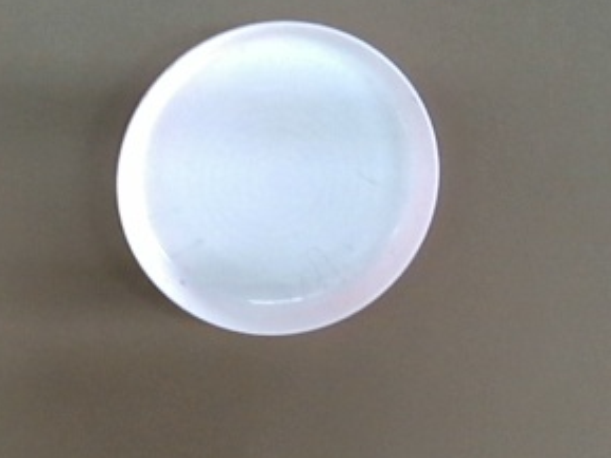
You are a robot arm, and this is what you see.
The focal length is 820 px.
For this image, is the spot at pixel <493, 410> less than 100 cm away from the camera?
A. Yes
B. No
A
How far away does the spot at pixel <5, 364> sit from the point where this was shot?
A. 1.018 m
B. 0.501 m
B
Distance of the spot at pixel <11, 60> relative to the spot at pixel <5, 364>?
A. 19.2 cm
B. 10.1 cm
A
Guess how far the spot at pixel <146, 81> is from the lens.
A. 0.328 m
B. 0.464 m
B
